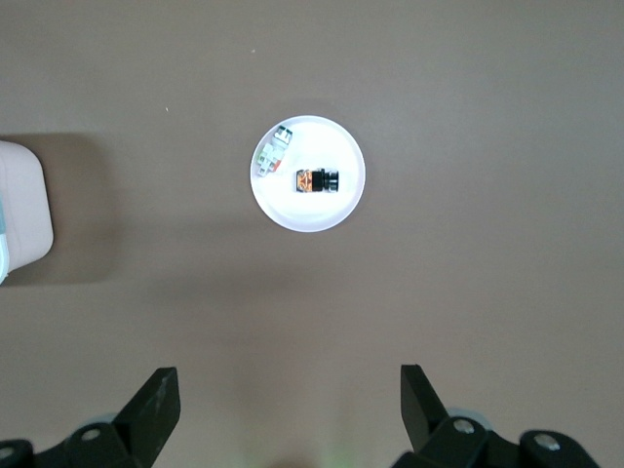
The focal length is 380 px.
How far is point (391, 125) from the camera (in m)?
0.60
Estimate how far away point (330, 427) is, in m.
0.70
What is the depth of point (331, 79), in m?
0.59
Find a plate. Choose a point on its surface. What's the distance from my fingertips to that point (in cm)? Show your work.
Where the fingertips would meet: at (289, 372), depth ≈ 16.4 cm
Plate: at (322, 145), depth ≈ 60.9 cm
Ahead = object depth − fingertip depth = 60.9 − 16.4 = 44.5 cm
Right of the fingertips ≈ 2.3 cm
Down from the fingertips ≈ -20.5 cm
Straight-line distance = √(ahead² + right² + down²) = √(44.5² + 2.3² + (-20.5)²) = 49.0 cm
